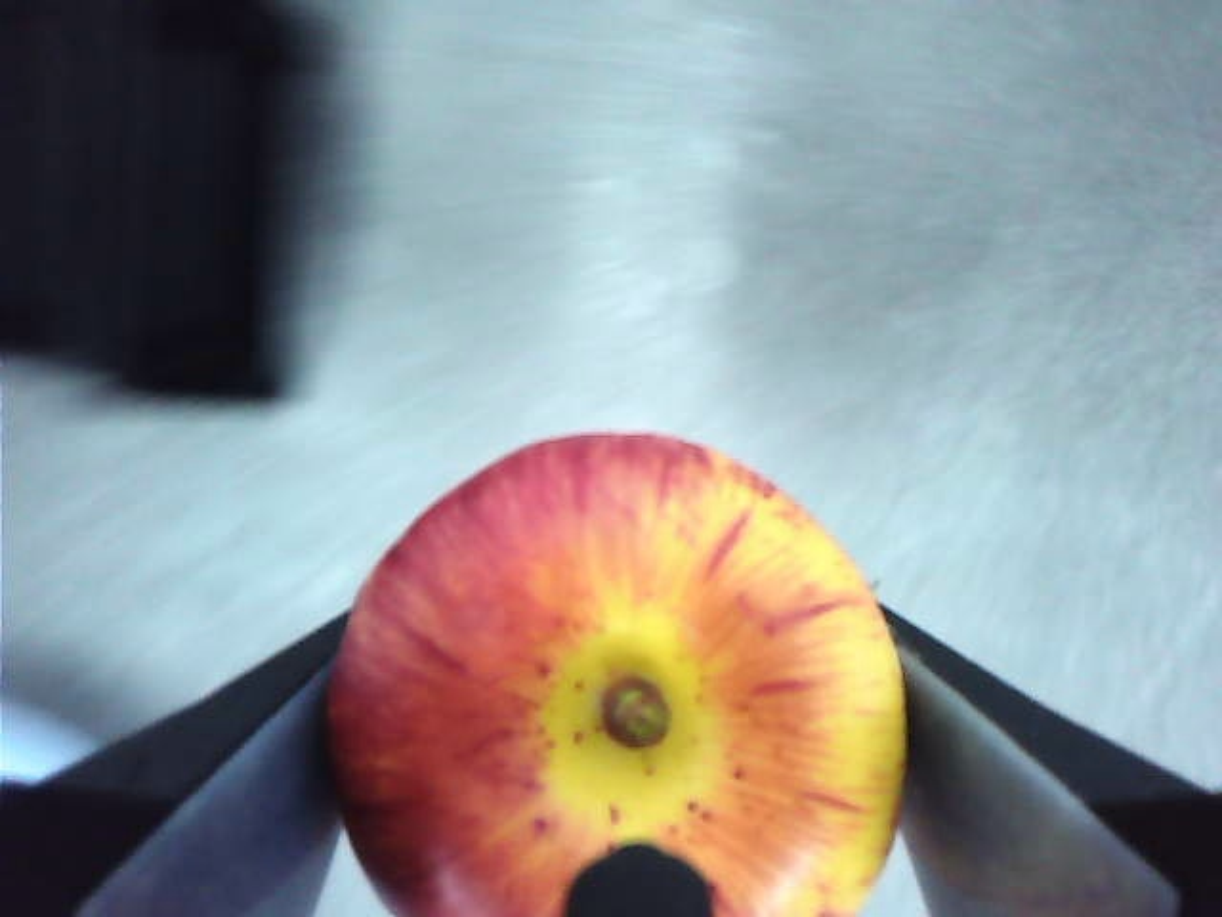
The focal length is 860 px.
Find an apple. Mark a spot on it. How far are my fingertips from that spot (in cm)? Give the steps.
Where the fingertips would meet: pixel (625, 622), depth ≈ 13.4 cm
Apple: pixel (617, 648), depth ≈ 9.0 cm
Ahead = object depth − fingertip depth = 9.0 − 13.4 = -4.4 cm
Right of the fingertips ≈ -0.1 cm
Down from the fingertips ≈ -0.6 cm
Straight-line distance = √(ahead² + right² + down²) = √((-4.4)² + (-0.1)² + (-0.6)²) = 4.4 cm
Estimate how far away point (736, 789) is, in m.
0.088
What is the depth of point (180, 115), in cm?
21.2
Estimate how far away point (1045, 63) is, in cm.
23.3
